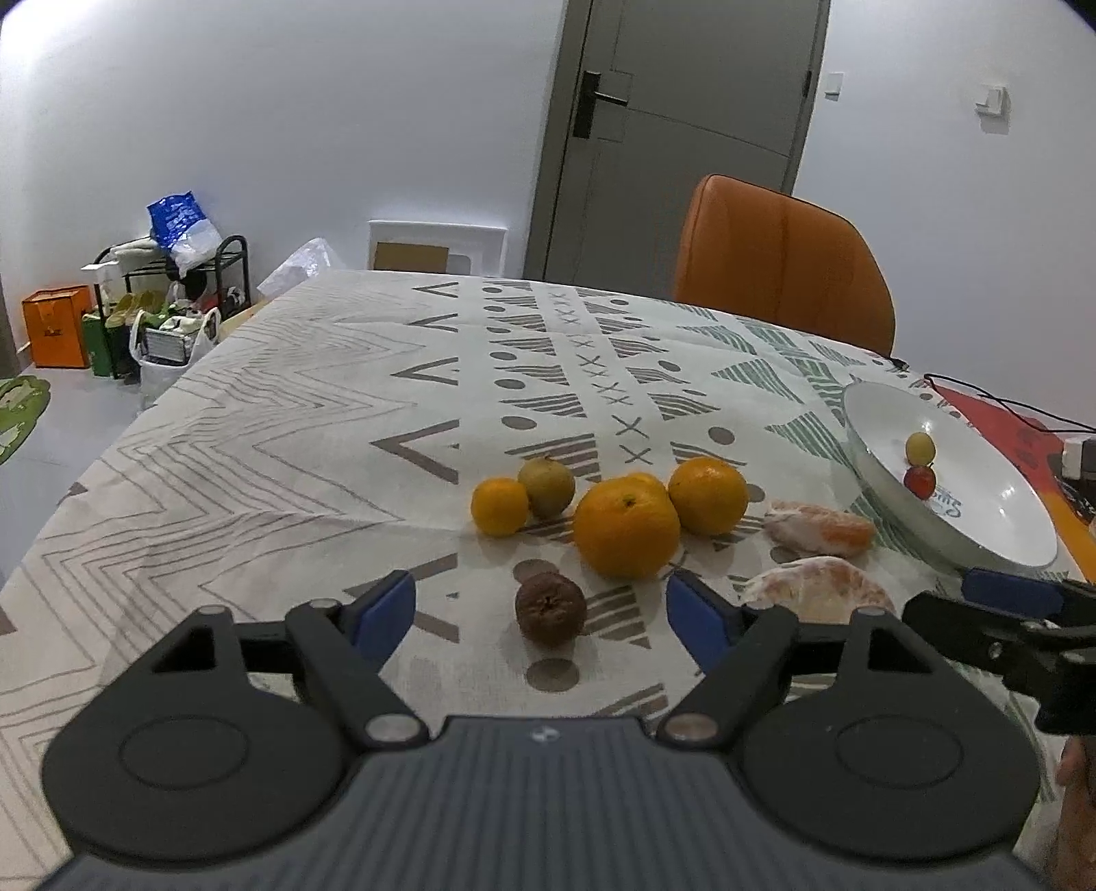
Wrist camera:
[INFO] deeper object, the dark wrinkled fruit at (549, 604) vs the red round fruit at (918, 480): The red round fruit
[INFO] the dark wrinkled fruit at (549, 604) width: 2.4 centimetres
